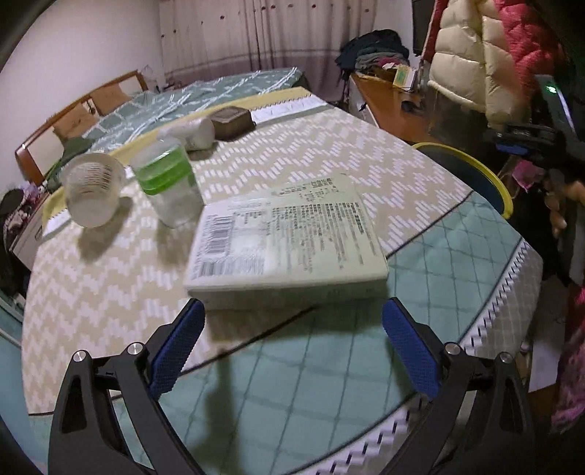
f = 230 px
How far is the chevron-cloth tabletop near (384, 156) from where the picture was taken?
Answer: Looks like 25.2 cm.
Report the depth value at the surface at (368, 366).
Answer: Around 11.1 cm.
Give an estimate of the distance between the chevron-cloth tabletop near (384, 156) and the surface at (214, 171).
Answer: About 21.0 cm.
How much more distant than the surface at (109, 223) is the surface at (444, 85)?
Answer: 18.8 cm farther.
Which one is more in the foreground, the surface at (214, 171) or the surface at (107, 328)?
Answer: The surface at (107, 328), by the look of it.
